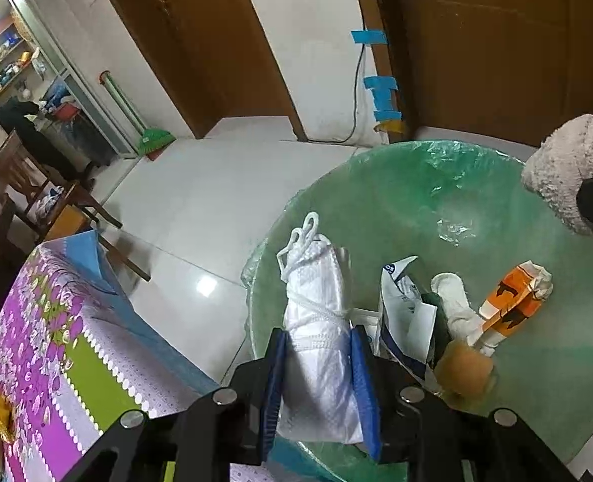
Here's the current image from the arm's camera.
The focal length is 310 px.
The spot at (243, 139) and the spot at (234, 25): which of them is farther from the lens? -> the spot at (243, 139)
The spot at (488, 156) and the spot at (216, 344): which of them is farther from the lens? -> the spot at (216, 344)
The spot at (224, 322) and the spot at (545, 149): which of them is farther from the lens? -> the spot at (224, 322)
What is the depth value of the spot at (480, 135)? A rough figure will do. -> 47in
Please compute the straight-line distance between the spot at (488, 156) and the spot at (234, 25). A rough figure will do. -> 64in
